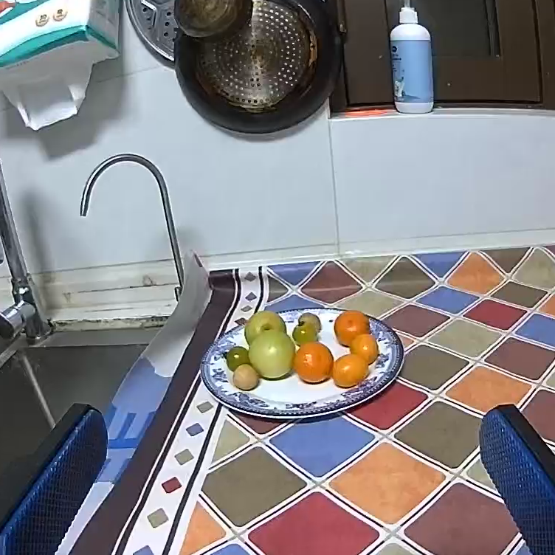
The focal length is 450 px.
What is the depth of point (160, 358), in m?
0.527
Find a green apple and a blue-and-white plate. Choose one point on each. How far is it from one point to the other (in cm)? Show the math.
Green apple: at (271, 355), depth ≈ 45.1 cm
Blue-and-white plate: at (288, 398), depth ≈ 43.3 cm
Gap in the image plane ≈ 4.3 cm
Depth gap = 45.1 − 43.3 = 1.8 cm
Total distance = √(gap in the image plane² + depth gap²) = √(4.3² + 1.8²) = 4.7 cm
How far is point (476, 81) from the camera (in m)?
0.638
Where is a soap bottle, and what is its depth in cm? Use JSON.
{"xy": [410, 45], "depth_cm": 56.6}
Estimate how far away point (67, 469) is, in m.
0.084
